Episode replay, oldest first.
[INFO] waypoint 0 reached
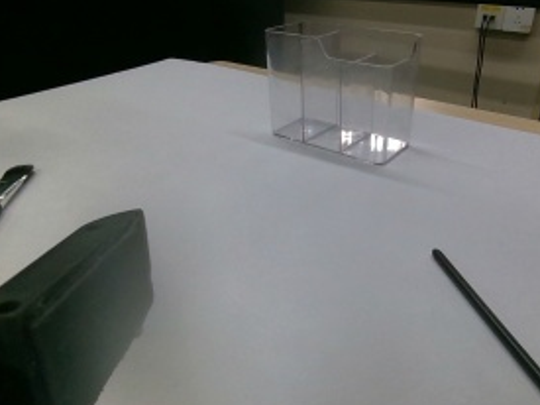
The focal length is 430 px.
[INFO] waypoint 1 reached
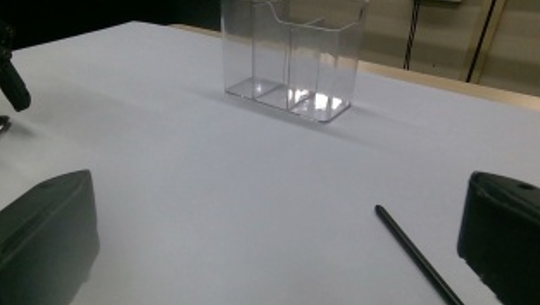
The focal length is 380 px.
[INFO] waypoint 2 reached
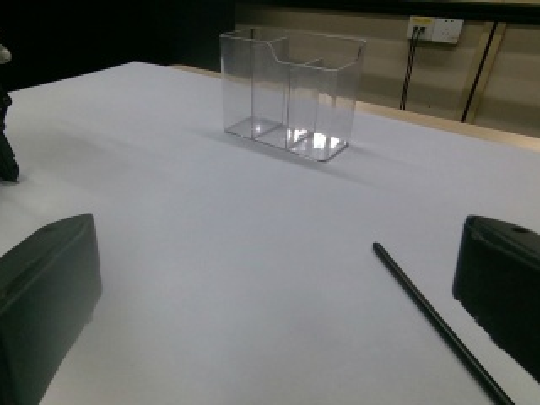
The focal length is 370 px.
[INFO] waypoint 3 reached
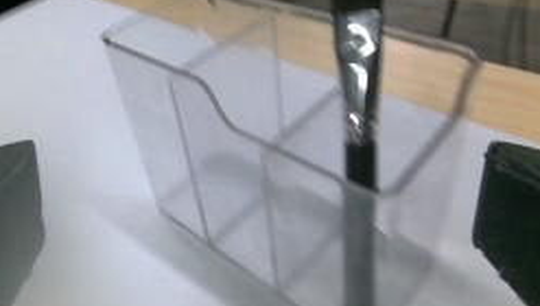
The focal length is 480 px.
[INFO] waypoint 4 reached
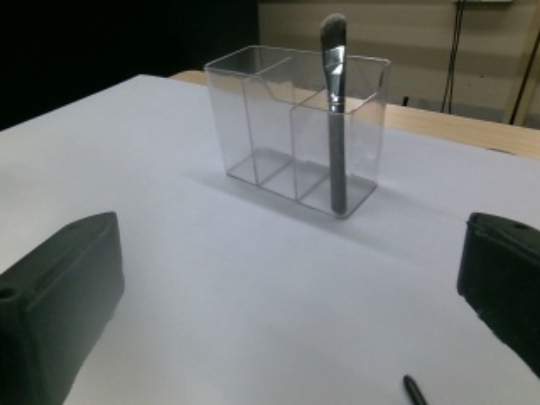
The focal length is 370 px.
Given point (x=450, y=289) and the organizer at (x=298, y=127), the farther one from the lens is the organizer at (x=298, y=127).
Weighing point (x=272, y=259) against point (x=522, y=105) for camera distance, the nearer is point (x=272, y=259).
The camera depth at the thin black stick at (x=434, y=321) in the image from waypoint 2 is twenty centimetres.
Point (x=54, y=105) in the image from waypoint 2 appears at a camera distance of forty-seven centimetres.
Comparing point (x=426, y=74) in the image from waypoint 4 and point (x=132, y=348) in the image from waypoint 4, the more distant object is point (x=426, y=74) in the image from waypoint 4.
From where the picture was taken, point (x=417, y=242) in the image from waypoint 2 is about twenty-five centimetres away.
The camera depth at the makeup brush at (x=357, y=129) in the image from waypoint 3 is seventeen centimetres.
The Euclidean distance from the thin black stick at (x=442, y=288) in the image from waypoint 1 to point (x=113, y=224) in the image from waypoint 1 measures nineteen centimetres.
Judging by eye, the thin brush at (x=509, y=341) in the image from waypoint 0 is nineteen centimetres from the camera.
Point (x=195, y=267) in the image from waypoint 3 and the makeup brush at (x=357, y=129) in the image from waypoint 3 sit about ten centimetres from each other.
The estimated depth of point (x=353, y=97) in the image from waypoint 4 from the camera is twenty-six centimetres.
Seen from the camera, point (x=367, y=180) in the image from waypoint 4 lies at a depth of twenty-eight centimetres.
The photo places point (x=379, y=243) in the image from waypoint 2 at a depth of twenty-five centimetres.
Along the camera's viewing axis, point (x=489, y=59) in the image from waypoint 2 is one hundred twenty-eight centimetres out.
